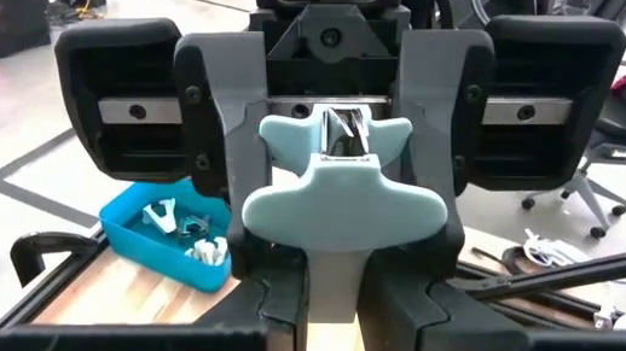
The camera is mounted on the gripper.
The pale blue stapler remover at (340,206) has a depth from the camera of 70 mm.
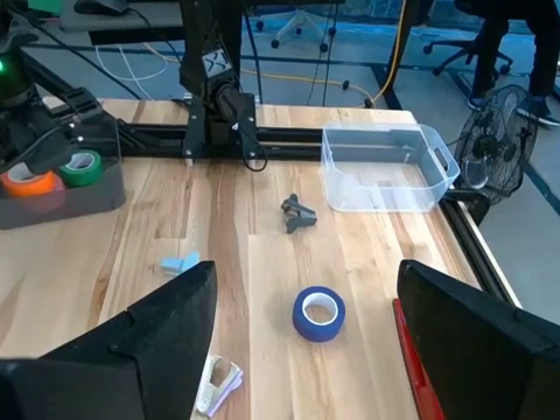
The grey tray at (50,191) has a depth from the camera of 531 mm.
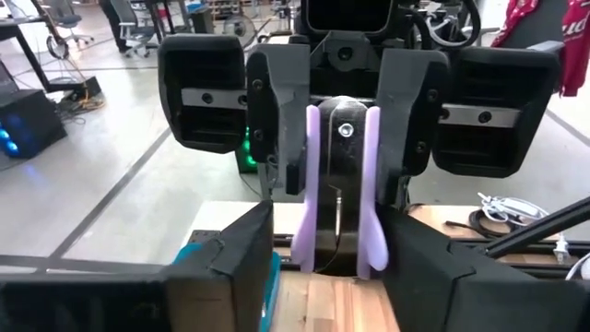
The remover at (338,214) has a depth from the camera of 95 mm.
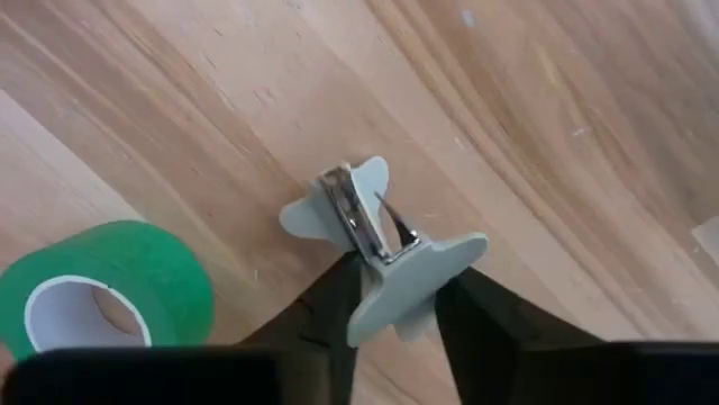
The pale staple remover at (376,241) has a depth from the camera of 99 mm.
